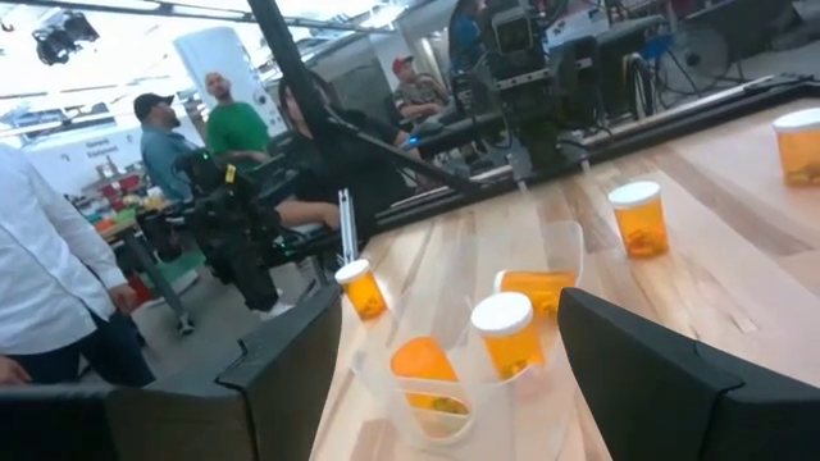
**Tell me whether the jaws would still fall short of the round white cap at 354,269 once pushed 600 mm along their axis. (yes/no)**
no

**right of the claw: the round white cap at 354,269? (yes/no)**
no

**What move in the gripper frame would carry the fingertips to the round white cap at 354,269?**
83 mm left; 165 mm down; 371 mm forward

